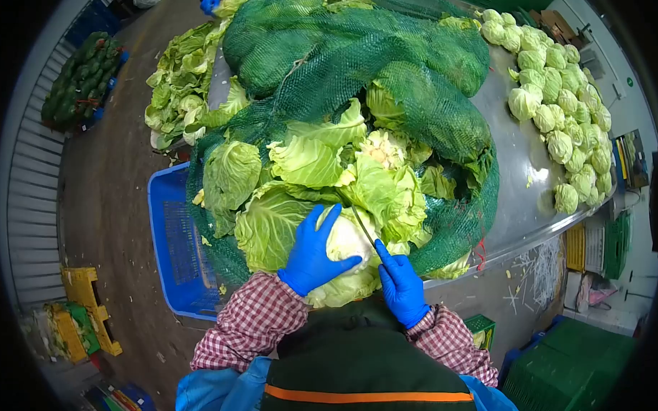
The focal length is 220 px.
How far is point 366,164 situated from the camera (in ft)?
1.304

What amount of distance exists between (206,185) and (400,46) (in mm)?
510

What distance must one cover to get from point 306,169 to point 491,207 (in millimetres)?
406

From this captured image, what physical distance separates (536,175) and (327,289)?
0.793m

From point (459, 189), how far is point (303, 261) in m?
0.433

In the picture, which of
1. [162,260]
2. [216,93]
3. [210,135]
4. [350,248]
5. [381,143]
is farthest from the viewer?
[162,260]

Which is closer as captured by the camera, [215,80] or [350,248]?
[350,248]

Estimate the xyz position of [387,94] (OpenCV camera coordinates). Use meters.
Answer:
(0.112, -0.215, 0.376)

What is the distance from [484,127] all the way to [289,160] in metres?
0.433

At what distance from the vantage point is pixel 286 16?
1.390ft

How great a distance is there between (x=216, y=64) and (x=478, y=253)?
95.4 centimetres

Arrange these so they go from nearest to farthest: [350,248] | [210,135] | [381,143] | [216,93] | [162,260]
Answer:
1. [350,248]
2. [381,143]
3. [210,135]
4. [216,93]
5. [162,260]

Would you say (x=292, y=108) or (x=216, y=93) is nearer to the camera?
(x=292, y=108)

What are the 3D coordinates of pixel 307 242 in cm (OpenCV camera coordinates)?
(-3.4, 5.9, 34.3)

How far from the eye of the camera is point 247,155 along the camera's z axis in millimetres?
431

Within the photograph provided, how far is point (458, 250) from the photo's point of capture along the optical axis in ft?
1.281

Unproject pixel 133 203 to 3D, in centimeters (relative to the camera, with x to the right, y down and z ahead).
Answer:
(-166.3, -0.9, 131.3)

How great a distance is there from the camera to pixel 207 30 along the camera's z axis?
570 millimetres

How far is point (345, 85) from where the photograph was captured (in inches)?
13.53

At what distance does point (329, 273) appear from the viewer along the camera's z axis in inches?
12.85

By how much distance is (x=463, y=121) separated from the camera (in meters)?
0.355

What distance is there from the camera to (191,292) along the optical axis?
78.8 centimetres

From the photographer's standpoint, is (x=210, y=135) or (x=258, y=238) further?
(x=210, y=135)
